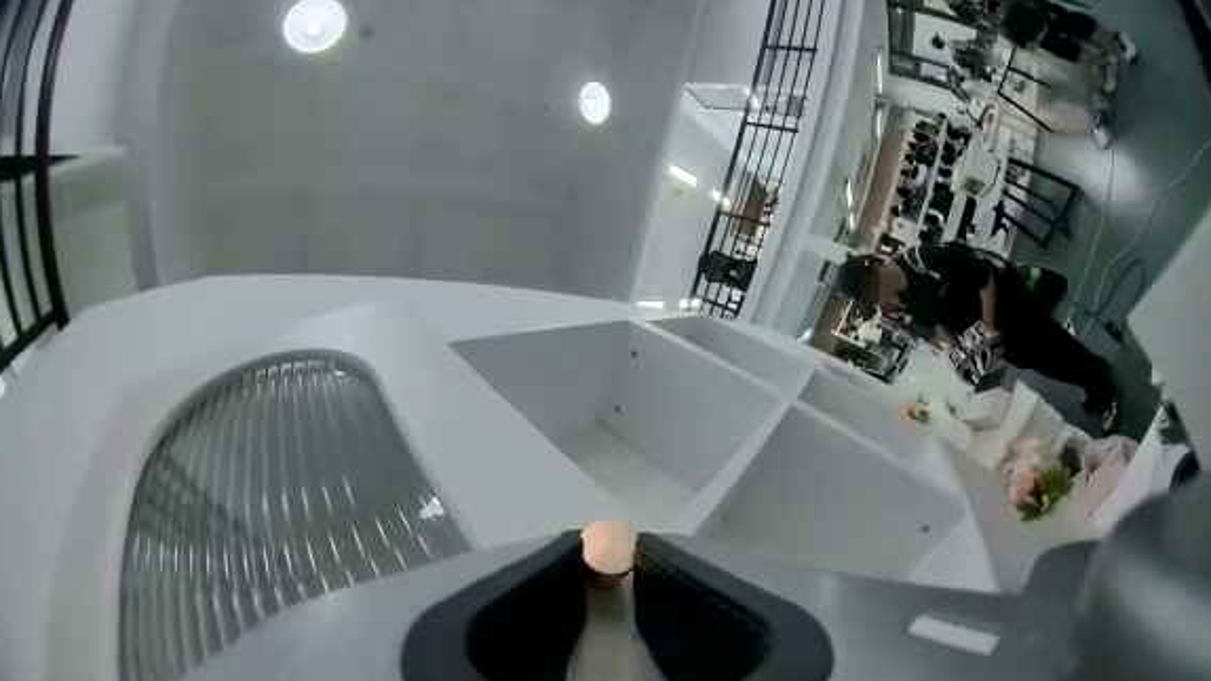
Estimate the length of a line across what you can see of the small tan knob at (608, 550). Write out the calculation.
Real size: about 1.6 cm
Edges: (608, 521), (608, 576)
Size in the image = 576 - 521 = 55 px
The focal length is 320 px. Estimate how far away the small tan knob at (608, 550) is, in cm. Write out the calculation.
Distance = focal length * real size / size in the image = 320 * 1.6 / 55 = 9.3 cm
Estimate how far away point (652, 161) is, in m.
4.975
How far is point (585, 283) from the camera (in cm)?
566.9
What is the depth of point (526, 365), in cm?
46.7
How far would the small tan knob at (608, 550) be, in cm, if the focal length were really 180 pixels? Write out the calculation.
Distance = focal length * real size / size in the image = 180 * 1.6 / 55 = 5.2 cm
